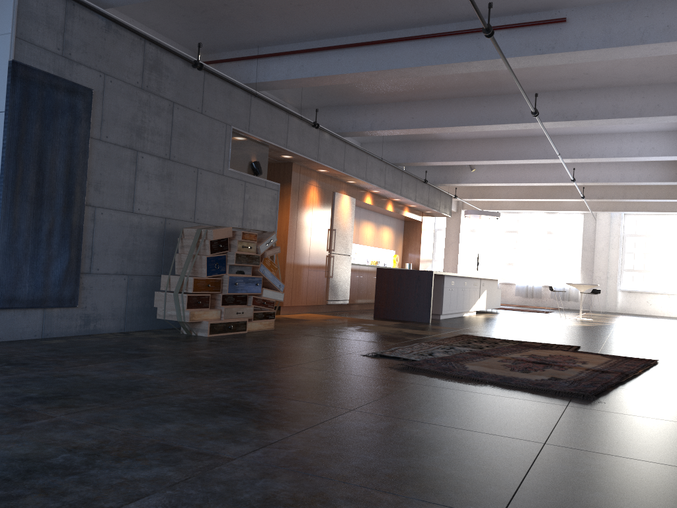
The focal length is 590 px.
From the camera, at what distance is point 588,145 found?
11935mm

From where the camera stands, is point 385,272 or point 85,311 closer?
point 85,311

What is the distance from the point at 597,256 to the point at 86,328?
20.1 metres

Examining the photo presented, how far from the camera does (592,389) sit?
14.8 feet

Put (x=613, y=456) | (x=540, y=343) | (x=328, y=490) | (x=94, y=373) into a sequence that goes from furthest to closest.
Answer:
1. (x=540, y=343)
2. (x=94, y=373)
3. (x=613, y=456)
4. (x=328, y=490)

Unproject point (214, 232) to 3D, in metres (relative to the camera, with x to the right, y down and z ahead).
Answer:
(-1.71, -0.39, 6.73)

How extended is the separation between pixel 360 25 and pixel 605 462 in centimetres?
627

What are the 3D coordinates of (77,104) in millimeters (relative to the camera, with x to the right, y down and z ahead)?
(-2829, -1605, 5781)

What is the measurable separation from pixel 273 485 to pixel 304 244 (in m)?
8.83

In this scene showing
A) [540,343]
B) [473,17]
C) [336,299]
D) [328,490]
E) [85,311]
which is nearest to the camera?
[328,490]

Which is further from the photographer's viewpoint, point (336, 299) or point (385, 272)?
point (336, 299)

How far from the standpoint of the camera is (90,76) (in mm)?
5954

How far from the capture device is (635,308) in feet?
71.9

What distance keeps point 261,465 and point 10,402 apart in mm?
1654

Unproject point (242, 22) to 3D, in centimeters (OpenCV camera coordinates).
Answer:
(-158, -317, 760)

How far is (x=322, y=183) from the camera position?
1141 cm

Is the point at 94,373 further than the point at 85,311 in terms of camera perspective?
No

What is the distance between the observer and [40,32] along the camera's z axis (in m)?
5.44

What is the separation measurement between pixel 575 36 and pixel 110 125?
5.20 metres

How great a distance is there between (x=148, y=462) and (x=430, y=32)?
254 inches

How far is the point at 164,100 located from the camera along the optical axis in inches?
271

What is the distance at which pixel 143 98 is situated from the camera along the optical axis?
6.60 m

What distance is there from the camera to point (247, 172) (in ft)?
28.1
